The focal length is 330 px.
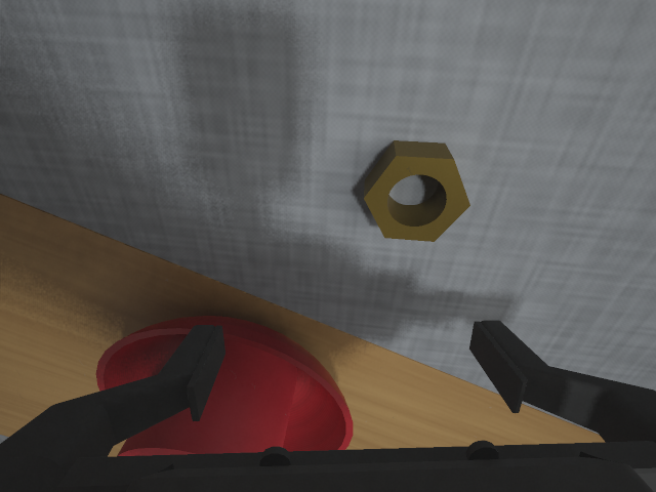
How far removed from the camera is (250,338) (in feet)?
0.373

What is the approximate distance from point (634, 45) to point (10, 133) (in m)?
0.182

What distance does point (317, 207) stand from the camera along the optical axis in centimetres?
11.4

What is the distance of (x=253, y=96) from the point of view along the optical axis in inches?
3.76

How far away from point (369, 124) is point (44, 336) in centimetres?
19.7

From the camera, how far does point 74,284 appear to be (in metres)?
0.149

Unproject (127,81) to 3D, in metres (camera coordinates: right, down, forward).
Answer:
(-0.059, -0.048, 0.097)

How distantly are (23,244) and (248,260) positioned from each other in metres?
0.096

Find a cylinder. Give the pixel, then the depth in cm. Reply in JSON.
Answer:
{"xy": [230, 410], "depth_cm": 11.7}

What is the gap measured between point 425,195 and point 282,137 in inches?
1.91

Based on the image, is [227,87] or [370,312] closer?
[227,87]

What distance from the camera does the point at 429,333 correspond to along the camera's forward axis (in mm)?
142

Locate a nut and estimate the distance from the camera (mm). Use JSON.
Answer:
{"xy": [425, 212], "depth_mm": 102}

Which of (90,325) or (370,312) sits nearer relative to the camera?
(370,312)

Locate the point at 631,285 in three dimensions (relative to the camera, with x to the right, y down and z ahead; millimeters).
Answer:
(107, 14, 117)

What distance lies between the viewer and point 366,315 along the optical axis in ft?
0.459

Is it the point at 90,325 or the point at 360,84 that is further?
the point at 90,325

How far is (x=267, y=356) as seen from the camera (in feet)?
0.458

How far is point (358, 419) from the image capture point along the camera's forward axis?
0.186 meters
